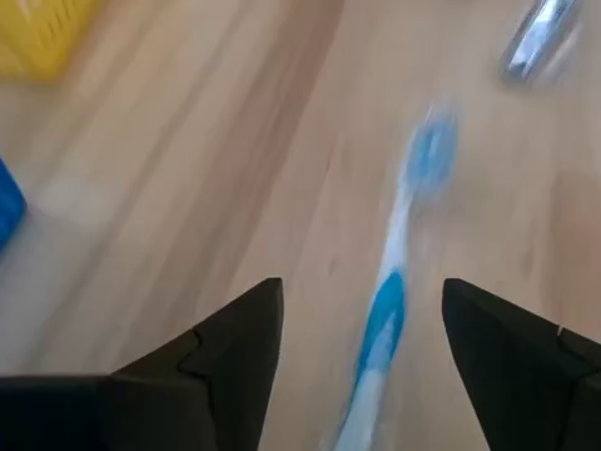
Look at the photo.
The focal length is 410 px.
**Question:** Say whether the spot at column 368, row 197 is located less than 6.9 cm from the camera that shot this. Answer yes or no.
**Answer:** No.

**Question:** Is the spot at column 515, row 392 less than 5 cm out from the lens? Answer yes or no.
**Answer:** No.

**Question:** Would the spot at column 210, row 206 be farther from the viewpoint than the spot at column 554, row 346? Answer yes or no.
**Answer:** Yes.

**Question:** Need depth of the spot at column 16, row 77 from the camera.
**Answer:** 18.4 cm.

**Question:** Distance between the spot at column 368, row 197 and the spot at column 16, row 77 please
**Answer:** 16.1 cm.

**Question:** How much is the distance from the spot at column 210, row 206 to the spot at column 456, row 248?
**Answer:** 9.3 cm.

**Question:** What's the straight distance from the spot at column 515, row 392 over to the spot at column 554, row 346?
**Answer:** 1.3 cm.

